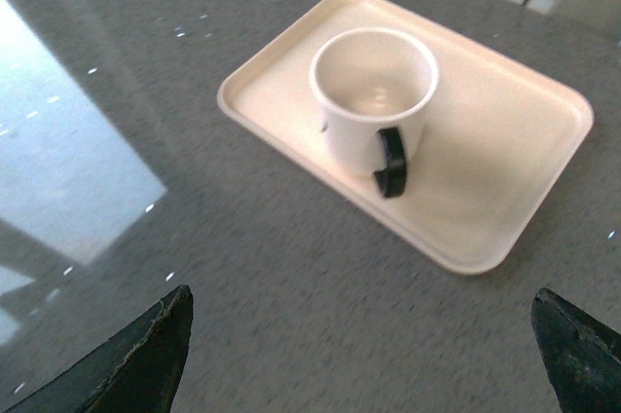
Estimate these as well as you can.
### How much reach is still needed along the approach axis to get level with the mug at pixel column 373, row 74? No need to be exact. Don't use digits.
eleven inches

### Where does the mug at pixel column 373, row 74 sit, left or right, with respect to the gripper?
right

